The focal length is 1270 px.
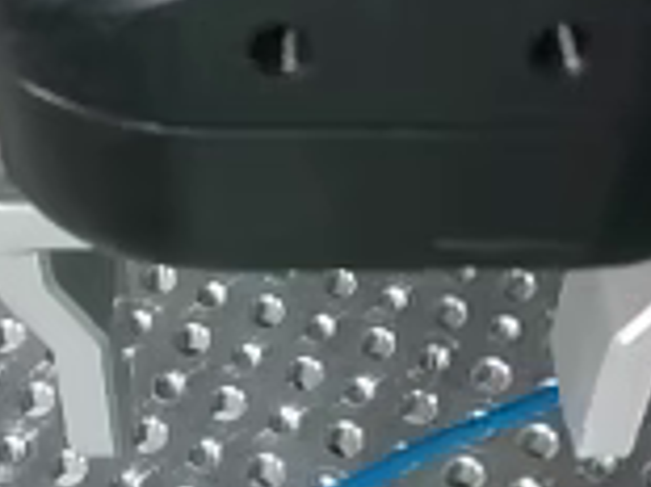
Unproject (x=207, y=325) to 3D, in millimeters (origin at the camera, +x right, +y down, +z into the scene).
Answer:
(-28, 20, 307)

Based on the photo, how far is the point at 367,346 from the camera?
12.12 inches

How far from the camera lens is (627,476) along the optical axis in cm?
28.9

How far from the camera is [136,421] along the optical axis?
0.288 m

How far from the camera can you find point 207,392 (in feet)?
0.968

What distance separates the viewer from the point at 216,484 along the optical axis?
11.03 inches

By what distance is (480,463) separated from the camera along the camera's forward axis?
11.35 inches

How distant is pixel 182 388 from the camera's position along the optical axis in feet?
0.974

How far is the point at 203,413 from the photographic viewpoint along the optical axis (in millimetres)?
291

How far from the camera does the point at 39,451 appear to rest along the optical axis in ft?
0.925
